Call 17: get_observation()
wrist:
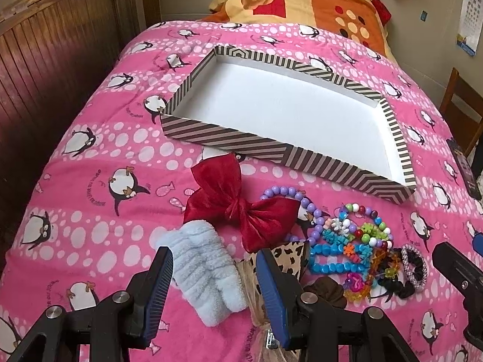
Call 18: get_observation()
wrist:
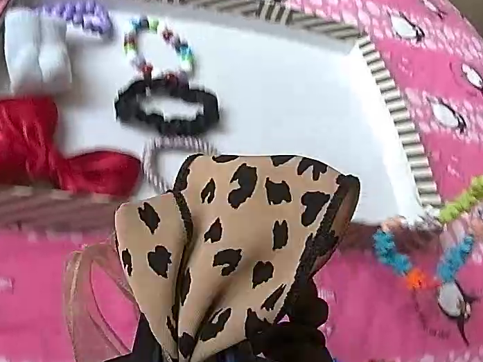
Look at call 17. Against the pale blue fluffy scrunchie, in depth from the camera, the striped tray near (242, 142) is farther.
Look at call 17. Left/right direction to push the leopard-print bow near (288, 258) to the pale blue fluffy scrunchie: left.
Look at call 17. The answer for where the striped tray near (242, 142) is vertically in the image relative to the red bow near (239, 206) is up.
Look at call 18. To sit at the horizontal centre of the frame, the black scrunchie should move right.
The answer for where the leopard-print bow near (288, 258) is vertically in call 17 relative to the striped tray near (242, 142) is down.
